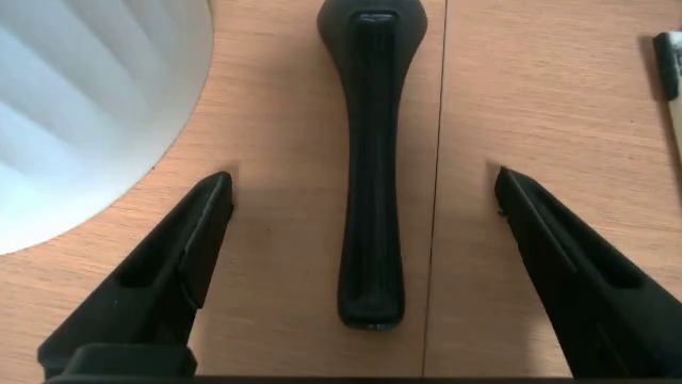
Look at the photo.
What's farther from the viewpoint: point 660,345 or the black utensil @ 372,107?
the black utensil @ 372,107
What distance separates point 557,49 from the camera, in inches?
~5.8in
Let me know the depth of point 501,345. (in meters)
~0.125m
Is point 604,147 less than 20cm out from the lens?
yes
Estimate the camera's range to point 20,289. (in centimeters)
~13.3cm
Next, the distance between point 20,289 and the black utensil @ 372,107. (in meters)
~0.151m
